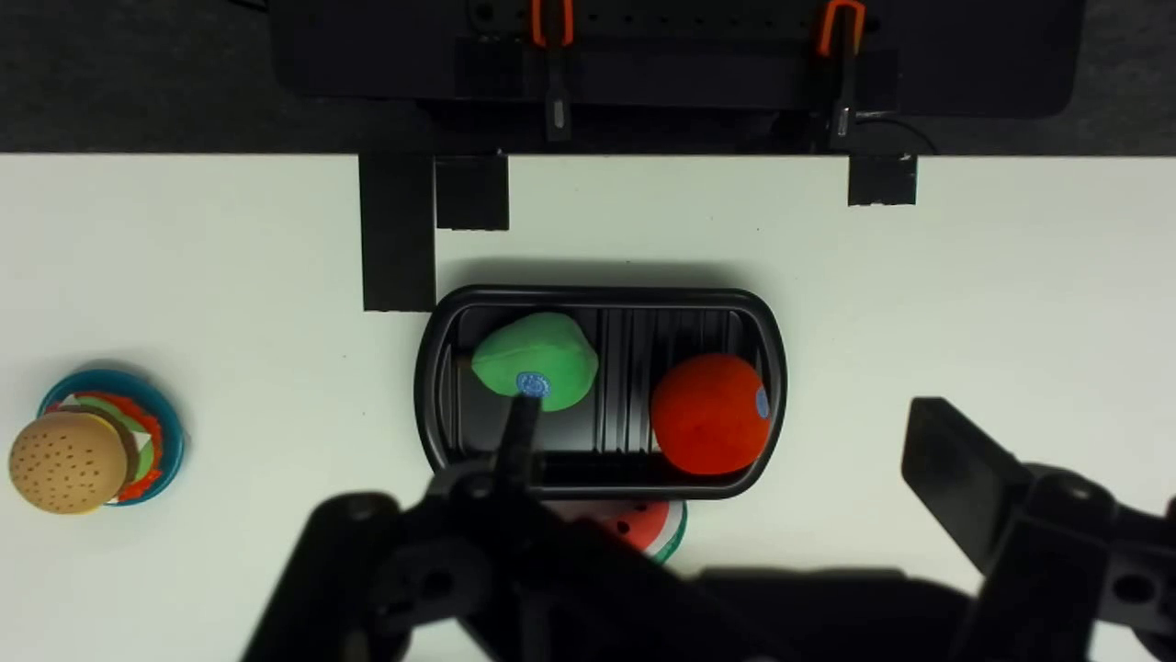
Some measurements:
[INFO] gripper opening for the green plush toy at 540,359: 74mm
[INFO] estimated depth of the orange plush toy at 709,416: 422mm
[INFO] the orange plush toy at 709,416 width (real): 75mm
[INFO] distance from camera to the green plush toy at 540,359: 425mm
[INFO] camera range to the black tray: 454mm
